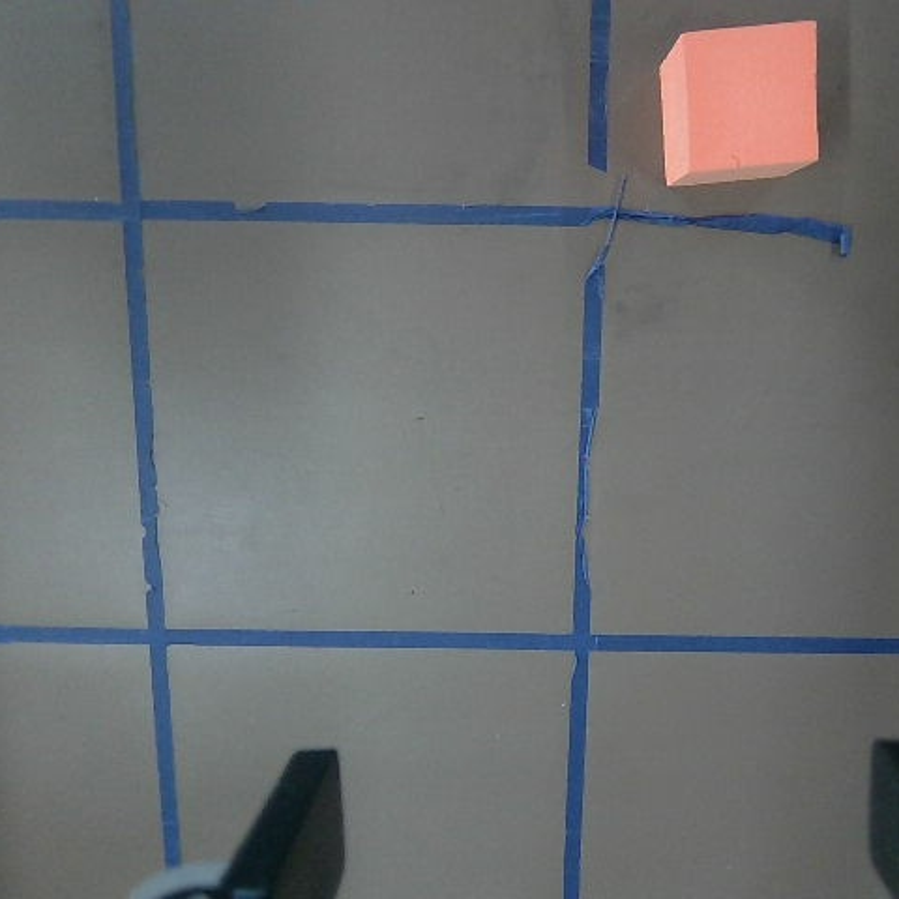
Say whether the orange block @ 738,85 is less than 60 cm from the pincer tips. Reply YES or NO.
YES

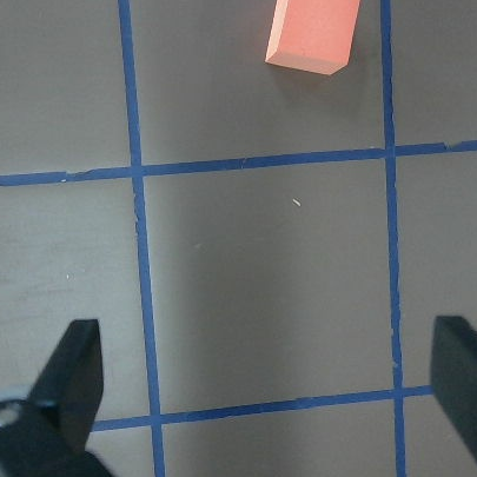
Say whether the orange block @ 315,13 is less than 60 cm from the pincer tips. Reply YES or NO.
YES

